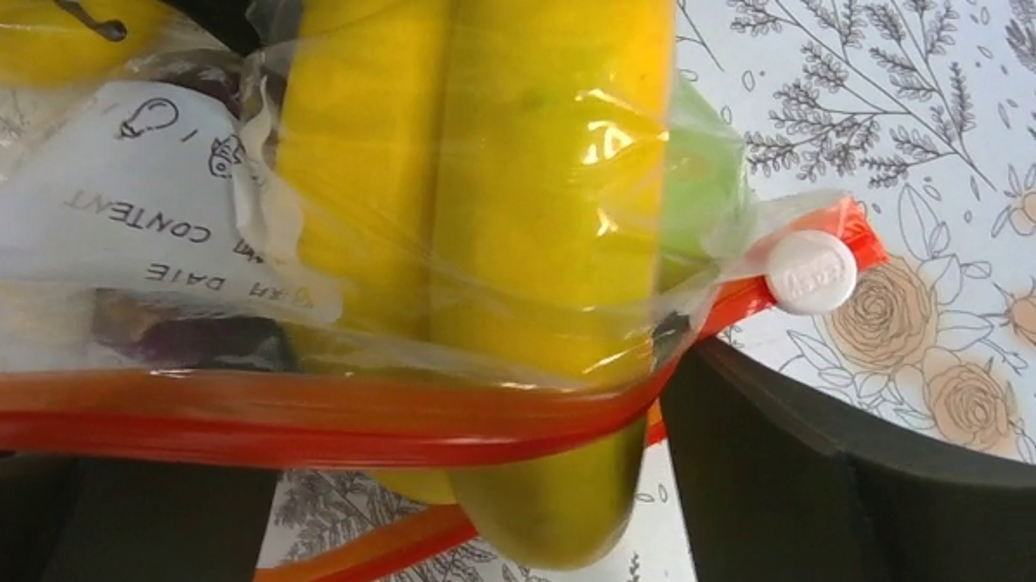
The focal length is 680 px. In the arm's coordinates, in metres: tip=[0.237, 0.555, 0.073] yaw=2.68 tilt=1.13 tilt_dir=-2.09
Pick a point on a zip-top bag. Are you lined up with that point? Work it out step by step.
Zip-top bag: at (135, 227)
Spot straight below the gripper: (475, 330)
Gap right in the picture ≈ -0.065 m
Gap up in the picture ≈ 0.016 m
Picture right, in the arm's axes = (cos(yaw), sin(yaw)) = (cos(2.68), sin(2.68)) = (-0.895, 0.445)
Picture up, in the arm's axes = (-sin(yaw), cos(yaw)) = (-0.445, -0.895)
Move = gap right · picture right + gap up · picture up = -0.065 · (-0.895, 0.445) + 0.016 · (-0.445, -0.895) = (0.051, -0.043) m
Target = tip + move = (0.237, 0.555) + (0.051, -0.043) = (0.288, 0.512) m
Distance to move = √(0.051² + (-0.043)²) = 0.067 m
Lined up (within 0.02 m)? 0.067 ≥ 0.02, so no
